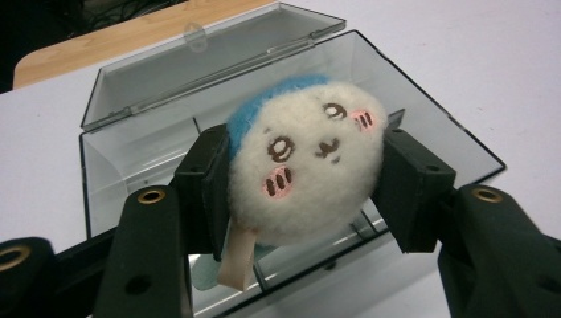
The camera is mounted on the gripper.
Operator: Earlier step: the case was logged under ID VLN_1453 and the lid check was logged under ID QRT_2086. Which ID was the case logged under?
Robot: VLN_1453
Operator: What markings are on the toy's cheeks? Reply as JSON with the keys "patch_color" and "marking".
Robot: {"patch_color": "pink", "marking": "short dark lines"}
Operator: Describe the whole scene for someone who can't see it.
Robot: Two black gripper fingers hold a soft plush toy above an open, see-through plastic case with its lid tipped back. The case sits on a white surface, with a wooden edge and a dark area visible behind it.
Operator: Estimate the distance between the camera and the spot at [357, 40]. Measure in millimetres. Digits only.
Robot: 190
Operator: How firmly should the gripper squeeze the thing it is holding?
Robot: Gently, since it is soft.
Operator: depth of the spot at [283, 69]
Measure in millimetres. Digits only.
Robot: 190
